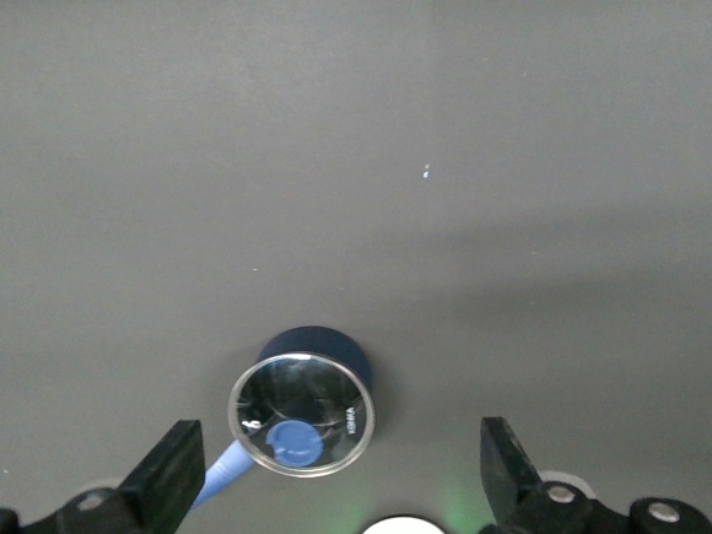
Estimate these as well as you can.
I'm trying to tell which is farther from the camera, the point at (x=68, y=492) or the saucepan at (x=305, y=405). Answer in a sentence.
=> Of the point at (x=68, y=492) and the saucepan at (x=305, y=405), the more distant from the viewpoint is the point at (x=68, y=492).
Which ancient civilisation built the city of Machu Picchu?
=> The Inca civilisation.
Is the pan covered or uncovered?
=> The pan is covered with a transparent lid.
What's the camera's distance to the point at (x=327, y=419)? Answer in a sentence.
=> Looking through the camera, the point at (x=327, y=419) is about 21.9 inches away.
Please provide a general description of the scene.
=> A small dark blue pan with a transparent lid and a light blue handle rests on a plain grey surface. Two black gripper fingers are visible at the lower corners, and a white rounded shape is partly visible at the bottom edge.
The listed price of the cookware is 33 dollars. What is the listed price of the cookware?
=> The listed price of the cookware is 33 dollars.
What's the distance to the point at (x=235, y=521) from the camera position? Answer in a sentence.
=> From the lens, the point at (x=235, y=521) is about 28.3 inches away.
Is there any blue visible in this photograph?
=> Yes, there is.
